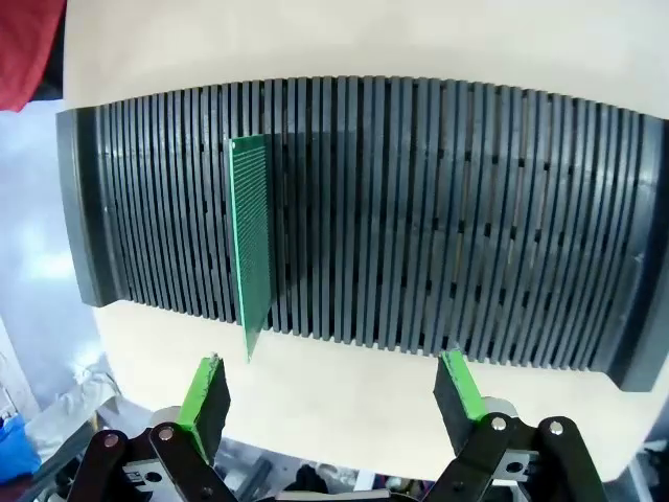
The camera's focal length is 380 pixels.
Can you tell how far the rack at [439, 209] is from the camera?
Along the camera's viewing axis, the rack at [439, 209] is 0.217 m out.
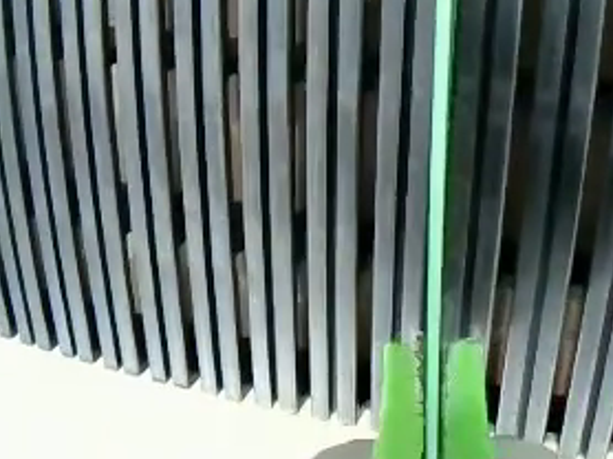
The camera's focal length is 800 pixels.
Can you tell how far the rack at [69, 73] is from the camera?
Along the camera's viewing axis, the rack at [69, 73] is 0.186 m out.
